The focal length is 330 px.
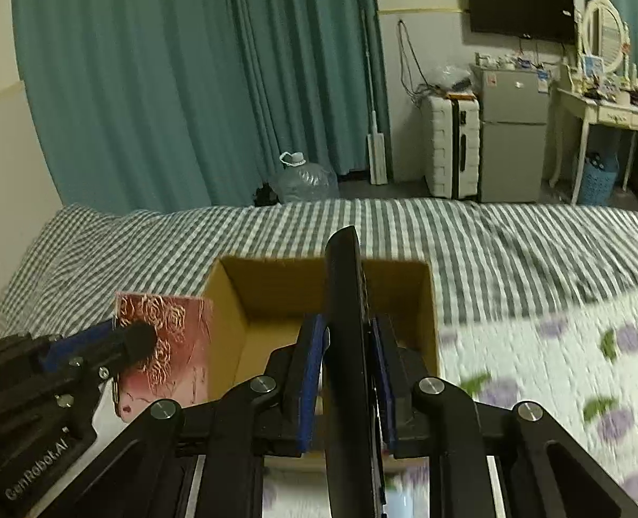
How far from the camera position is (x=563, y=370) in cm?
27.3

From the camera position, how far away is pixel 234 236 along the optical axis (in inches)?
21.96

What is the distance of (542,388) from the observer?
270mm

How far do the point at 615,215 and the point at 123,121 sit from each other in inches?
60.90

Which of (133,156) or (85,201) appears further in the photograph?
(133,156)

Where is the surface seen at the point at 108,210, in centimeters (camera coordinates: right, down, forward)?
(-82.1, -16.9, 107.3)

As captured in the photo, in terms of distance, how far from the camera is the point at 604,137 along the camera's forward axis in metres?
1.43

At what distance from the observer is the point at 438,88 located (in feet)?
5.19

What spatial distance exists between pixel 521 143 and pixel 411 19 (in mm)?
995

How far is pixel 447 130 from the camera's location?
1.51 metres

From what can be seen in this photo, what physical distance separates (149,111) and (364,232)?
1.19 metres

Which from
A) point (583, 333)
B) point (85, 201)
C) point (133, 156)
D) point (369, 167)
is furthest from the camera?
point (369, 167)

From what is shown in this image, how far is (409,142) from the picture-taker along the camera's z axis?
2020mm

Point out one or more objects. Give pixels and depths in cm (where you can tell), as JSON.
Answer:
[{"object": "green checked sheet", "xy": [506, 247], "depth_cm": 42.3}, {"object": "white floral quilt", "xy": [586, 358], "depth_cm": 27.1}, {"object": "red case", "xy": [166, 332]}, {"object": "long black remote control", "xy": [347, 332], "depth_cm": 12.0}, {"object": "water jug", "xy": [307, 180]}]

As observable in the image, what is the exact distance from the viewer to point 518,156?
152.7cm

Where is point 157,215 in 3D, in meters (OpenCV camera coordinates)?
(-0.386, -0.096, 0.709)

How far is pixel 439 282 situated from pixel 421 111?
5.496ft

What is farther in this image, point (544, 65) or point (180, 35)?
point (544, 65)
